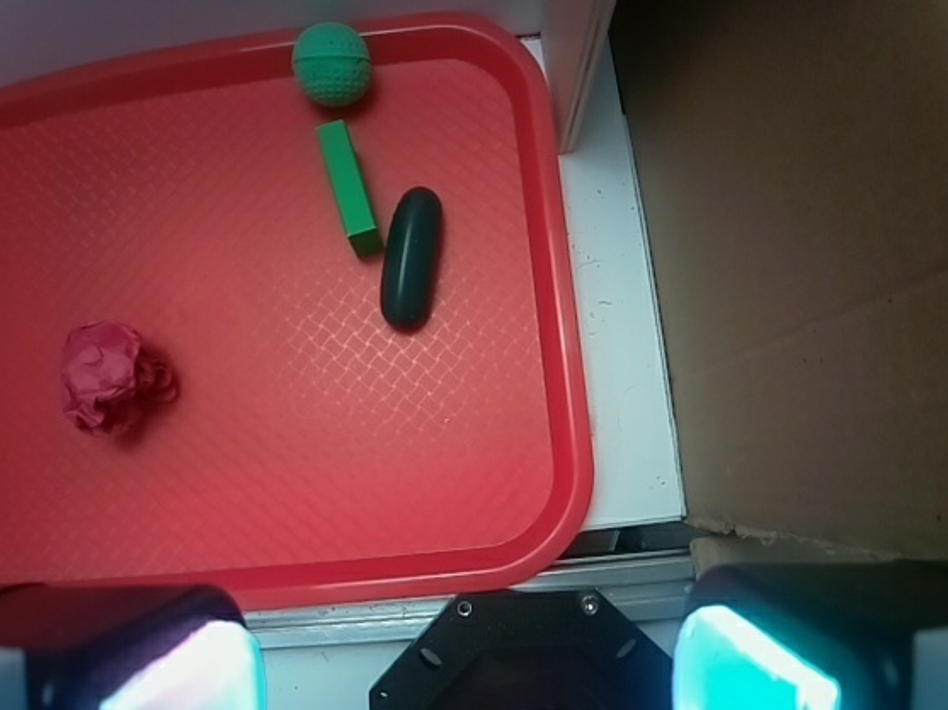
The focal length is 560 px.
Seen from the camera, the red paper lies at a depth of 26.7 cm.
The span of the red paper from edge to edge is 5.5 cm.
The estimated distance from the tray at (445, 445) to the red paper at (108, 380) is 16.9 cm.
